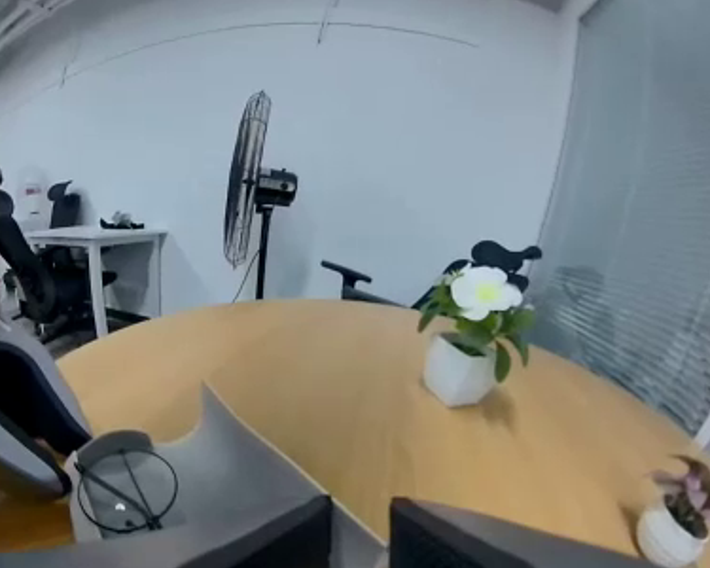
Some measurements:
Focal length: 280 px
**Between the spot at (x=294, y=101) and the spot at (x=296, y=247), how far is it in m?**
0.87

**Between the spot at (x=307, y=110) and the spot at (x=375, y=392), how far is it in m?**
1.77

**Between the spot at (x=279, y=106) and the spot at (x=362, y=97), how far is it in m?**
0.49

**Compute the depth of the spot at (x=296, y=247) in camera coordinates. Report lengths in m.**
1.73

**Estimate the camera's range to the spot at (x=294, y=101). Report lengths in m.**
1.61

